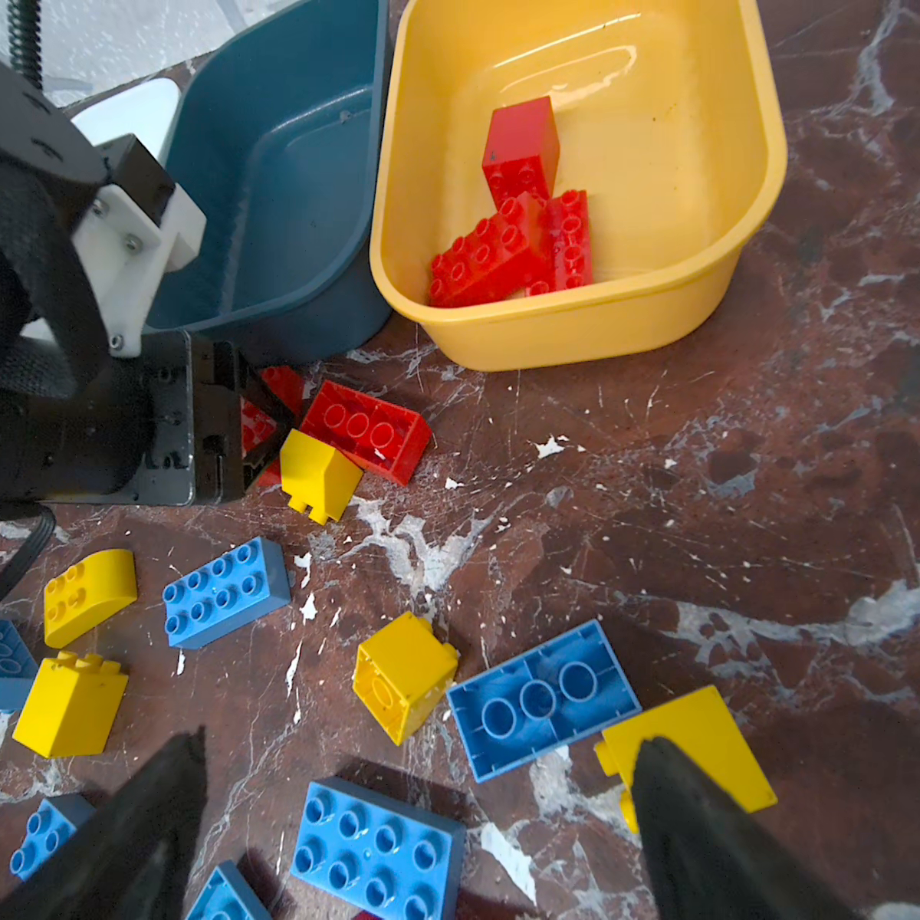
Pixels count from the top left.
Q: Is the right half of the image free of the part of the yellow tub near (653, 74)?
A: no
Q: Which horizontal direction in the camera image points from the blue lego near (234, 589) toward the yellow lego near (70, 711): left or right?
A: left
Q: If the blue brick near (535, 704) slid steadily rightward across the picture while the blue lego near (234, 589) stayed put, would their side-to-side gap shrink at first?
A: no
Q: The arm must reach the blue brick near (535, 704), starting from the yellow lego near (70, 711); which direction across the image is that, left or right?
A: right
